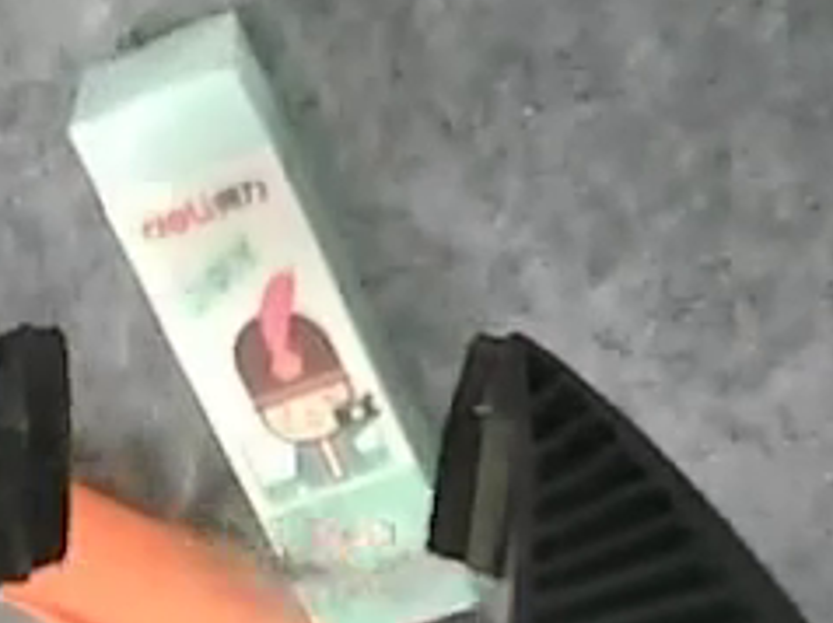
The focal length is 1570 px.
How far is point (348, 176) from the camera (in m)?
0.15
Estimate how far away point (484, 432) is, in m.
0.12
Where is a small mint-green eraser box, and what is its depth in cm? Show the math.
Location: (183, 141)
Endpoints: (191, 379), (359, 300)
Size in pixels = √((359 - 191)² + (379 - 300)²) = 186 px
Actual size ≈ 1.6 cm
Depth = focal length · actual size / size in pixels = 1570 · 1.6 / 186 = 13.5 cm
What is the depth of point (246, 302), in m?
0.14
